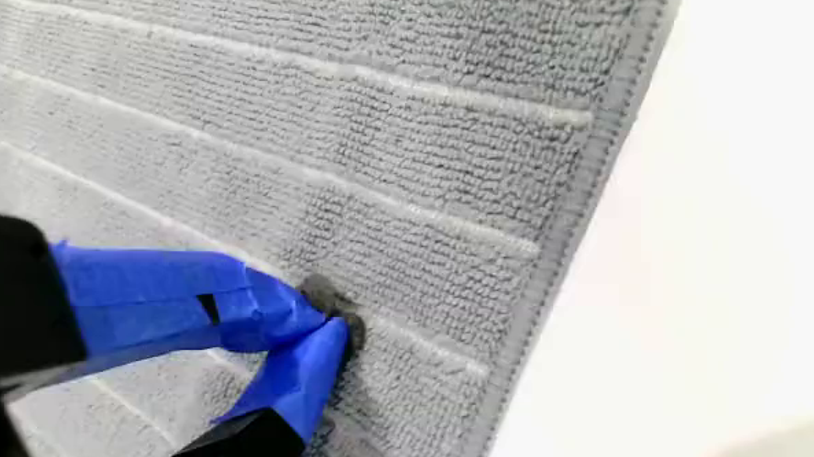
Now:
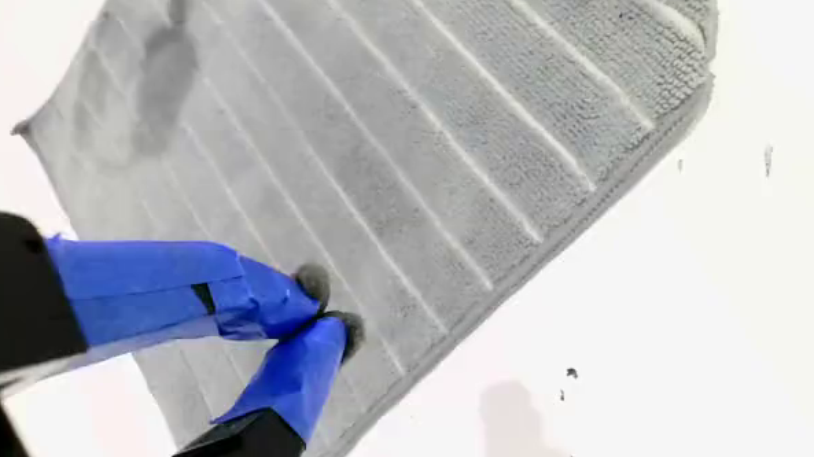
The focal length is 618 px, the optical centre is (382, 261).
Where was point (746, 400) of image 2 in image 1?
out of view
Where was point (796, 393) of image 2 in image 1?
out of view
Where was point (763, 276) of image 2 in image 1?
out of view
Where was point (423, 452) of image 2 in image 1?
out of view
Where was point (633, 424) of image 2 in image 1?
out of view
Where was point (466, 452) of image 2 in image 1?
out of view
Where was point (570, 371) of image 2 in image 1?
out of view
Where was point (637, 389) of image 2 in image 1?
out of view
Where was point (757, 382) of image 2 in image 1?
out of view
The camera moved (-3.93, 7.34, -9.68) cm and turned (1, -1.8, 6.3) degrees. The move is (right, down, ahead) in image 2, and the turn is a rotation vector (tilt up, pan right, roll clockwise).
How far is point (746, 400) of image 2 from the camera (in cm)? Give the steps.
In image 1: out of view, so can't triangulate
Depth ≈ 18.4 cm
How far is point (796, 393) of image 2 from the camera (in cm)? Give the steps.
In image 1: out of view, so can't triangulate
Depth ≈ 17.7 cm
